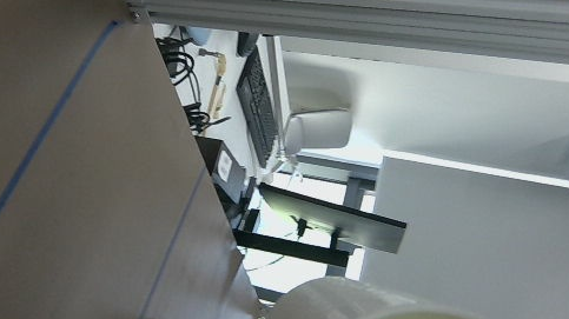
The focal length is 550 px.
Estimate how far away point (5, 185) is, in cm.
48.1
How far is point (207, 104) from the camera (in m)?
1.193
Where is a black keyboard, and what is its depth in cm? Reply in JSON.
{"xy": [251, 86], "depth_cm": 140.3}
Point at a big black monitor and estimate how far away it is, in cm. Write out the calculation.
Pixel: (363, 228)
Endpoints: (265, 201), (401, 239)
Size in pixels = √((401 − 265)² + (239 − 201)²) = 141 px
Actual size ≈ 31.7 cm
Distance from the camera = focal length × actual size / size in pixels = 550 × 31.7 / 141 = 123.7 cm
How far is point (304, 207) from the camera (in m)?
1.203
